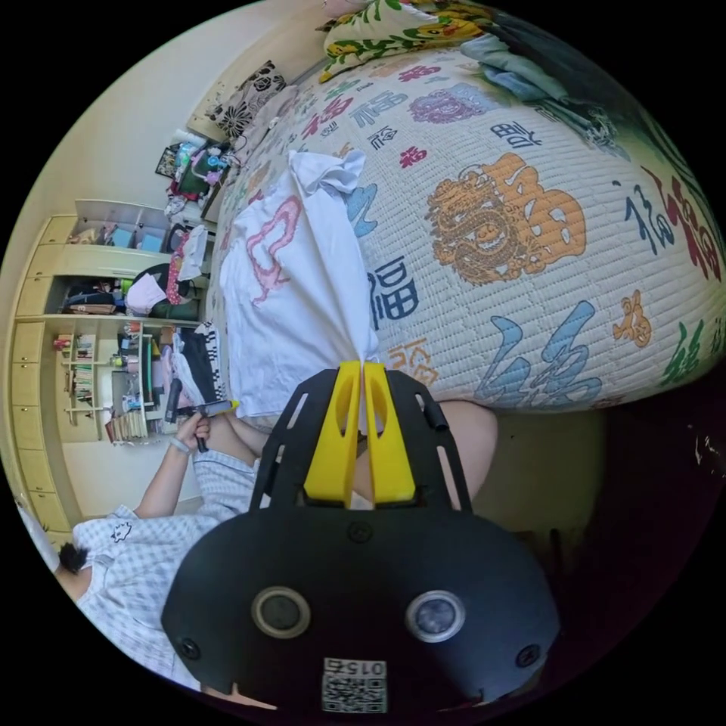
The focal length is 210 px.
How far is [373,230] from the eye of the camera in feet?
0.964

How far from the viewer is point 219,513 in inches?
15.30

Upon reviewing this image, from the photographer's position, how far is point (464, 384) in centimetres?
22.9

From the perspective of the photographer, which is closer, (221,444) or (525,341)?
(525,341)

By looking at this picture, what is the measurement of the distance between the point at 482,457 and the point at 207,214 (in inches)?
105.51

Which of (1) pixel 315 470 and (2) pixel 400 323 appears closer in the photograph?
(1) pixel 315 470

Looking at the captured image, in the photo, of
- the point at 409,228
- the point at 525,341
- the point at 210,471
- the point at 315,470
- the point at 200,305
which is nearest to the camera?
the point at 315,470

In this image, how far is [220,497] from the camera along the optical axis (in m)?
0.425

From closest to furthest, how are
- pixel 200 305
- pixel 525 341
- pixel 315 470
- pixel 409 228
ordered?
1. pixel 315 470
2. pixel 525 341
3. pixel 409 228
4. pixel 200 305

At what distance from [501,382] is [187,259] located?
1.994m

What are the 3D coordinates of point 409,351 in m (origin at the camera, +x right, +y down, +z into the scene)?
(0.062, -0.023, 0.264)

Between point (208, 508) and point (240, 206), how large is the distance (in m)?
1.200

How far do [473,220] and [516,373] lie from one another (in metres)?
0.193

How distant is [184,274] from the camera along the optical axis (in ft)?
3.883

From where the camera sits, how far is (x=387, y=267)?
285 mm

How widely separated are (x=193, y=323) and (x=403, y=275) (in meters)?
2.858

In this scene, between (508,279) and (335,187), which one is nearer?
(508,279)

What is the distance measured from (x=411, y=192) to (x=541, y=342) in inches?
10.93

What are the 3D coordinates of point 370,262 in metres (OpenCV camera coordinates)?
(0.016, -0.163, 0.300)

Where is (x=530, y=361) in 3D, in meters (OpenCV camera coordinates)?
(0.181, -0.009, 0.184)

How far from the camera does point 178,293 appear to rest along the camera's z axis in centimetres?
129.7

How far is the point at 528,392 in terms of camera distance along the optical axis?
197 mm

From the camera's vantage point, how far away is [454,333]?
0.230 m
